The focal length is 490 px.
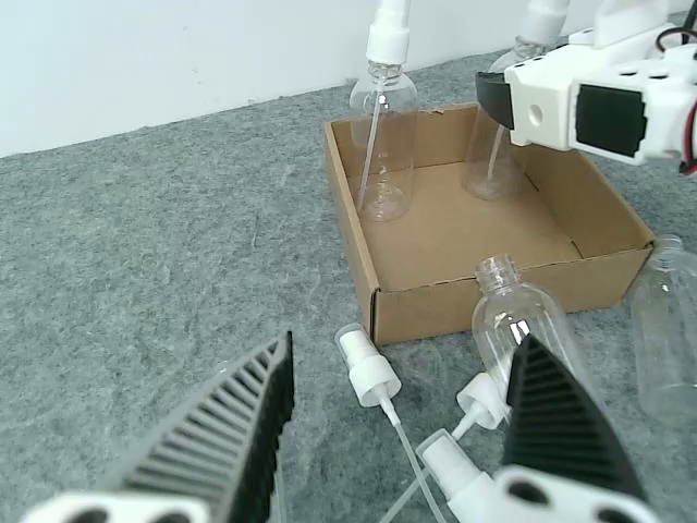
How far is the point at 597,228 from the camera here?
12.66 inches

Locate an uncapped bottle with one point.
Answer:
(512, 328)

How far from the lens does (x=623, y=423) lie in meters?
0.257

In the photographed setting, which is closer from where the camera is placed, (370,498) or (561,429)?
(561,429)

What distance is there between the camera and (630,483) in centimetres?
8.5

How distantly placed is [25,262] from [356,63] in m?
0.338

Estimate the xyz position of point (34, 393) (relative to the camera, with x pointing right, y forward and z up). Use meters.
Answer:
(-0.178, 0.280, -0.072)

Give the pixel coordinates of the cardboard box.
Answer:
(354, 233)

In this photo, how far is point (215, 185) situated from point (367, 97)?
0.472 ft

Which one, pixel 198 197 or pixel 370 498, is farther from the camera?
pixel 198 197

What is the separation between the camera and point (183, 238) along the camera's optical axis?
1.159ft

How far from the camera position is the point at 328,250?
13.50 inches

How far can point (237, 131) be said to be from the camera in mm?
422

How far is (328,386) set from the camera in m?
0.275

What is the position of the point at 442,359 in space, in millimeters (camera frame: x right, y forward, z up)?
(55, 282, -53)

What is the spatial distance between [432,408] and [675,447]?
0.401 feet

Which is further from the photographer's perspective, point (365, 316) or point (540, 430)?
point (365, 316)

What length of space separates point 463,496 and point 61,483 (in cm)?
19.9

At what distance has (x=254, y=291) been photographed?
32.3cm
